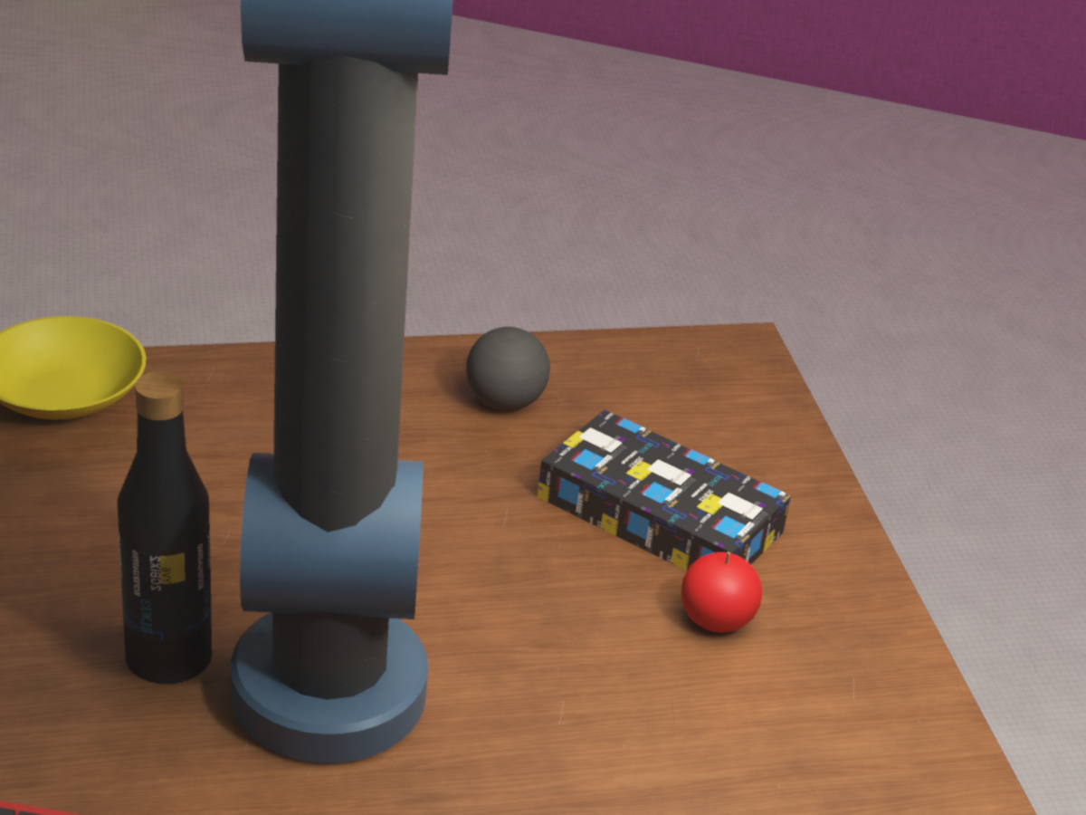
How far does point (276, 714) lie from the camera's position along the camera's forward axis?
126.9 cm

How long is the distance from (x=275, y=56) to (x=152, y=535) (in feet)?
1.193

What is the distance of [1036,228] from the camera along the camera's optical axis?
346.2cm

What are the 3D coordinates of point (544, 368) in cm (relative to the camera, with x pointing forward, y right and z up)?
(160.3, 0.1, 3.3)

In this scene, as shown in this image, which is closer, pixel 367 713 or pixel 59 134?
pixel 367 713

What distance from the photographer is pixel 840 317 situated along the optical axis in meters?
3.158

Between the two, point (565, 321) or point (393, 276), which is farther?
point (565, 321)

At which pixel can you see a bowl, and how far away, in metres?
(67,366), 1.624 metres

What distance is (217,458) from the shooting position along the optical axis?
1.545 metres

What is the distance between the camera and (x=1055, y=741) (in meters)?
2.386

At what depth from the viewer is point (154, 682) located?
52.42 inches

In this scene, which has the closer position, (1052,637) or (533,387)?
(533,387)

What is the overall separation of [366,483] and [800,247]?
7.331 ft

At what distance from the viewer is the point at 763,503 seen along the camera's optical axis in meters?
1.495

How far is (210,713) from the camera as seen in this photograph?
4.308 feet

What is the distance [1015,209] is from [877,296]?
0.457 m

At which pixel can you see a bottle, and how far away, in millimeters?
(164,542), 1260 millimeters

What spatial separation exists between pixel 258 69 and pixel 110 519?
2.375m

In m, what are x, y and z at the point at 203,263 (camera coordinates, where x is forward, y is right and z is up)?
(3.124, -0.551, 0.232)
